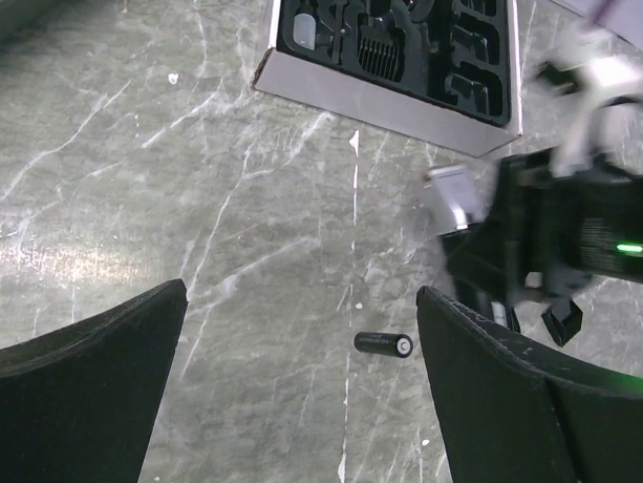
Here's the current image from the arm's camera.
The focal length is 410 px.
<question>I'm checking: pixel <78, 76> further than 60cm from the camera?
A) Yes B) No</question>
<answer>B</answer>
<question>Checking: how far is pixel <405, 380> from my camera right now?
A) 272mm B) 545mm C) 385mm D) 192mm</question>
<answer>C</answer>
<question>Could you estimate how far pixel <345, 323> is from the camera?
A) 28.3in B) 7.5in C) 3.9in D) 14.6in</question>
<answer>D</answer>
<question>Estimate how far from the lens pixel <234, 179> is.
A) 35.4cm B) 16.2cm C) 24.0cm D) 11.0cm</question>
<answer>A</answer>
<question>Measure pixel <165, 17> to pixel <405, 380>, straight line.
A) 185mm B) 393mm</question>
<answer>B</answer>
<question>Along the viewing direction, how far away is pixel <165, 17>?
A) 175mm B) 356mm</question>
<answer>B</answer>
